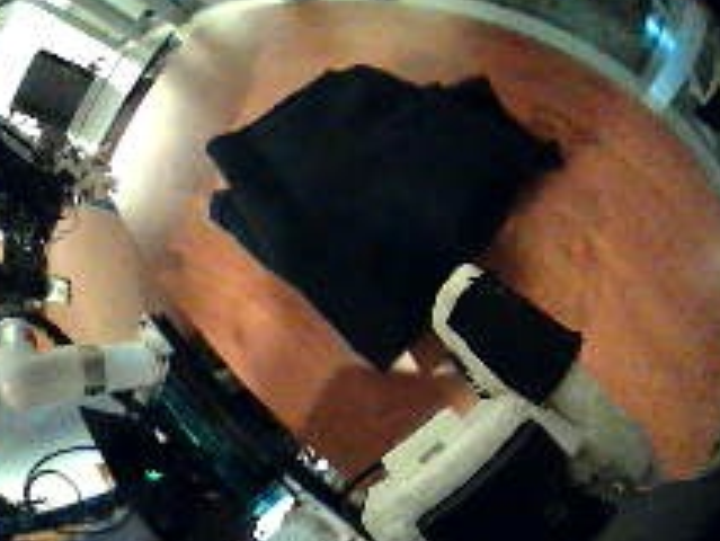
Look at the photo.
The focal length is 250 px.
Judging by eye, the spot at pixel (545, 282) is 220 millimetres from the camera.
Judging by eye, the spot at pixel (390, 38) is 287 millimetres from the camera.
In camera coordinates, the spot at pixel (177, 130) has a depth of 398 millimetres.
The distance from the camera to the spot at pixel (103, 390) is 287 millimetres.
The spot at pixel (545, 282) and the spot at pixel (187, 89) are 725 millimetres apart.
